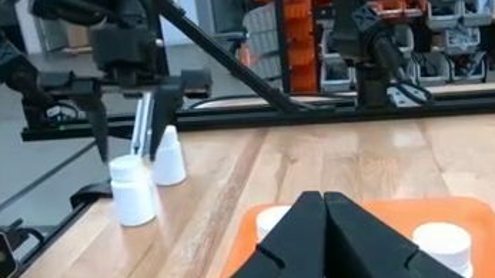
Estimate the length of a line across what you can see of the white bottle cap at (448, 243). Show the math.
True span ≈ 3.7 cm
Opposite edges: (421, 226), (470, 257)
Apparent span = √((470 - 421)² + (257 - 226)²) = 58 px
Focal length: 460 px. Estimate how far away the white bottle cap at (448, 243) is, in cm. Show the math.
Distance from the camera = focal length · true span / apparent span = 460 · 3.7 / 58 = 29.3 cm
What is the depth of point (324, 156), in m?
0.634
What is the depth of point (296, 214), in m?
0.089
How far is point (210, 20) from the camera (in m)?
4.437
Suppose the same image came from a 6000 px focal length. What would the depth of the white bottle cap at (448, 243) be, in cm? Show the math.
Distance from the camera = focal length · true span / apparent span = 6000 · 3.7 / 58 = 382.8 cm
